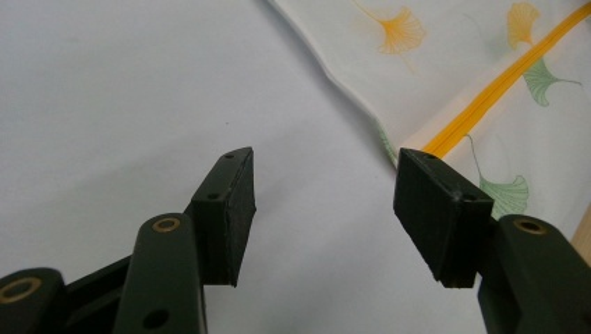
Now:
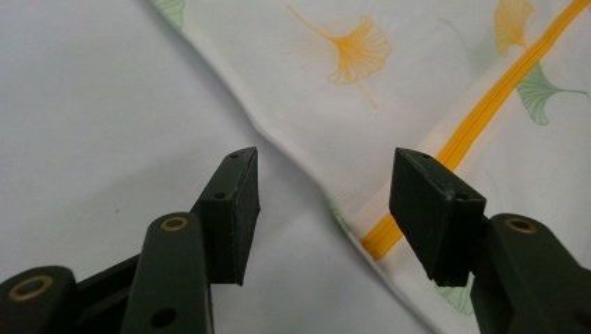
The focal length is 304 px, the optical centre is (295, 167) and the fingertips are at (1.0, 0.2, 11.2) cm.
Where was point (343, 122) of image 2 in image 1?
[390, 81]
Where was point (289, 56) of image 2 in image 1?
[348, 28]
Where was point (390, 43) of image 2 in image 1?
[424, 29]
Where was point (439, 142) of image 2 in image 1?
[462, 105]
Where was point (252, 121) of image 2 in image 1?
[324, 70]
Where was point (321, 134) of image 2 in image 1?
[374, 87]
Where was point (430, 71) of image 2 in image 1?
[455, 53]
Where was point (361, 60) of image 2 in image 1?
[402, 39]
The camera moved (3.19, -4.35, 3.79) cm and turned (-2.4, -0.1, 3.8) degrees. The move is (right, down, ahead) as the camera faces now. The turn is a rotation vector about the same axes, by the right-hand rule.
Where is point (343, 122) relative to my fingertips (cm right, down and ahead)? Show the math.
In image 1: (390, 81)
Lens distortion: small
With the camera's turn undone = (390, 81) rotated by (2.4, 0.1, -3.8) degrees = (385, 61)
Shift in y = 61 - 122 = -61 px
Pixels from centre = 61 - 167 = -106 px
Depth = (focal length · move down - pixels from centre · move ahead) / shift = (304 · (-4.35) - (-106) · 3.79) / (-61) = (-1322.4 - (-401.74)) / (-61) = -920.66 / (-61) = 15.1 cm
Right of the camera = (x - centre x) · depth / focal length = (343 - 295) · 15.1 / 304 = 2.4 cm
Down from the camera = (y - centre y) · depth / focal length = (122 - 167) · 15.1 / 304 = -2.2 cm
Offset = (right, down, depth) - fingertips = (2.4, -2.2, 15.1) - (1.0, 0.2, 11.2) = (1.4, -2.4, 3.9) cm
Would the fingertips close on that exact spot? no
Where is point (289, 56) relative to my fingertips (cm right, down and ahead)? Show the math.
In image 1: (348, 28)
Lens distortion: small
With the camera's turn undone = (348, 28) rotated by (2.4, 0.1, -3.8) degrees = (340, 9)
Shift in x = 340 - 289 = 51 px
Pixels from centre = 340 - 295 = 45 px
Depth = (focal length · move right - pixels from centre · move ahead) / shift = (304 · 3.19 - 45 · 3.79) / 51 = (969.76 - 170.55) / 51 = 799.21 / 51 = 15.7 cm
Right of the camera = (x - centre x) · depth / focal length = (289 - 295) · 15.7 / 304 = -0.3 cm
Down from the camera = (y - centre y) · depth / focal length = (56 - 167) · 15.7 / 304 = -5.7 cm
Offset = (right, down, depth) - fingertips = (-0.3, -5.7, 15.7) - (1.0, 0.2, 11.2) = (-1.3, -5.9, 4.5) cm
Would the fingertips close on that exact spot? no
